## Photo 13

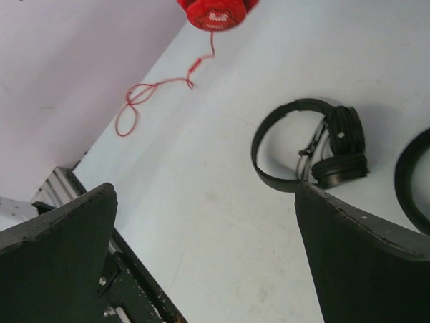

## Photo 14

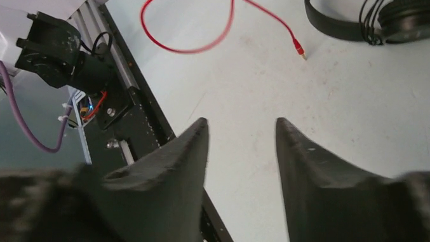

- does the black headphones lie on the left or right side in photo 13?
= right
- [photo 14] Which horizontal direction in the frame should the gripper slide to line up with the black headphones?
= right
